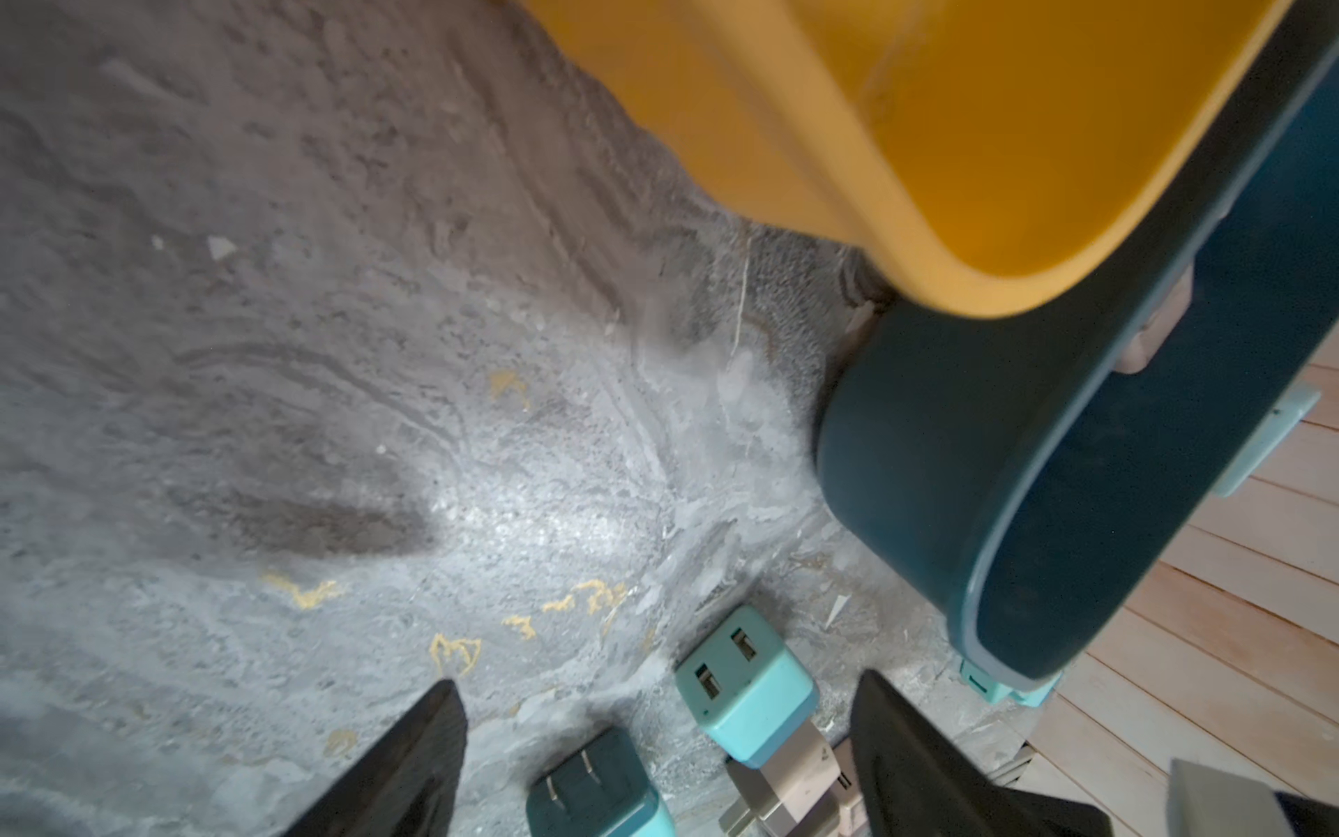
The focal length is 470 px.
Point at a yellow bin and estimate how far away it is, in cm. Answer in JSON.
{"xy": [973, 137], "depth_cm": 10.2}
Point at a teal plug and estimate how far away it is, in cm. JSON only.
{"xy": [746, 687], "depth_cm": 16.1}
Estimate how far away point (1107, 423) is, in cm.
20.5
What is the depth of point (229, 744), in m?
0.109
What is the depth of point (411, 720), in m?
0.081
